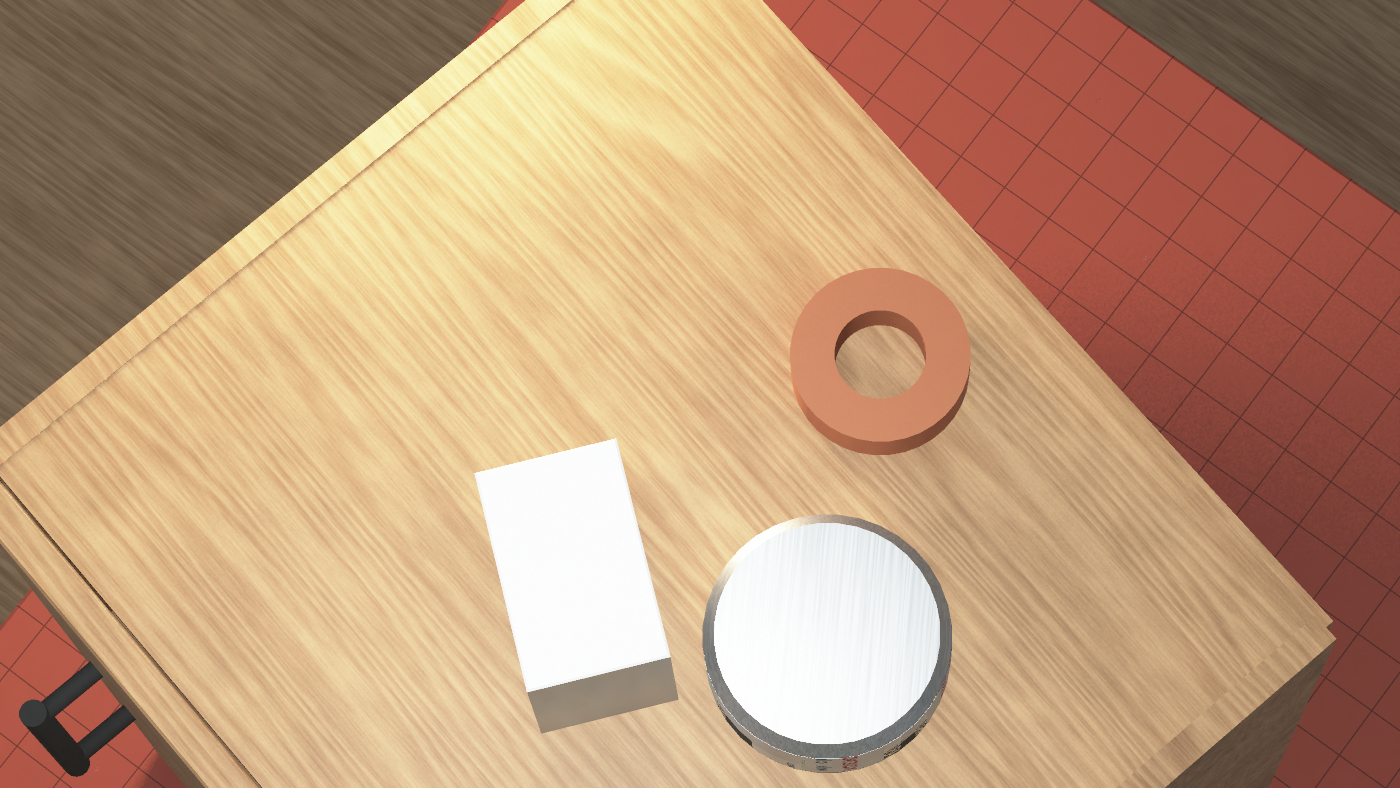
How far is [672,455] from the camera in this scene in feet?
5.415

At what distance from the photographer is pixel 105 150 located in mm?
2970

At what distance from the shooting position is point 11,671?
7.053 ft

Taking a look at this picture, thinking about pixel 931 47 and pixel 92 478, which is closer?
pixel 92 478

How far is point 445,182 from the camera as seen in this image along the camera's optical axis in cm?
168.0

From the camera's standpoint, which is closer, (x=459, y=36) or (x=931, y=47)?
(x=931, y=47)

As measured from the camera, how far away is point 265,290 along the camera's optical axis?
167.1 cm

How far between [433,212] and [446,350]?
5.1cm

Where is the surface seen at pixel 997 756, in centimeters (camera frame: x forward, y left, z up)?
(161.8, -10.2, -12.5)

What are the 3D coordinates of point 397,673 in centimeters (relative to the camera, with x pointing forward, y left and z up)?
(163.3, 10.5, -9.7)

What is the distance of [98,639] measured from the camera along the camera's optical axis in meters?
1.640

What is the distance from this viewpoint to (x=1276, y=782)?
211.6cm

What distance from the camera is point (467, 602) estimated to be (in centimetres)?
163.9

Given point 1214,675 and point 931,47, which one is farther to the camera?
point 931,47

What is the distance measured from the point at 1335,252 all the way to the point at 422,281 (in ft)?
2.116

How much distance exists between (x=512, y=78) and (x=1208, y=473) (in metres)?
0.574

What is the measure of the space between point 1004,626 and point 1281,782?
0.519 metres
